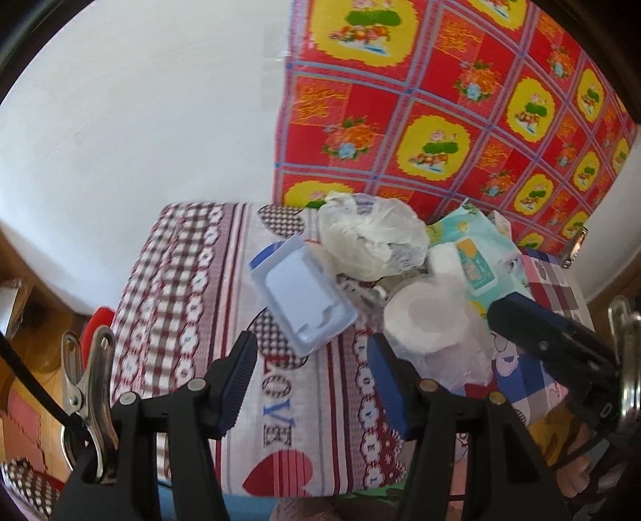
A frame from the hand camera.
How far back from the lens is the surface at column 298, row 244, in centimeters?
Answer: Its depth is about 27.0 cm.
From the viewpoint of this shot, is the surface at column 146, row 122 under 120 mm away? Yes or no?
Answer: no
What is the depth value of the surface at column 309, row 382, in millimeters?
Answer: The camera is 244 mm from the surface at column 309, row 382.
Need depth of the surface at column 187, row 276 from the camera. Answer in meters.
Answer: Looks like 0.291 m.
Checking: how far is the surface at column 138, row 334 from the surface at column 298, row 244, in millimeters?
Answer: That's roughly 223 mm.
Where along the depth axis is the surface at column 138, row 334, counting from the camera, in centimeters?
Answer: It's about 23.7 cm away.
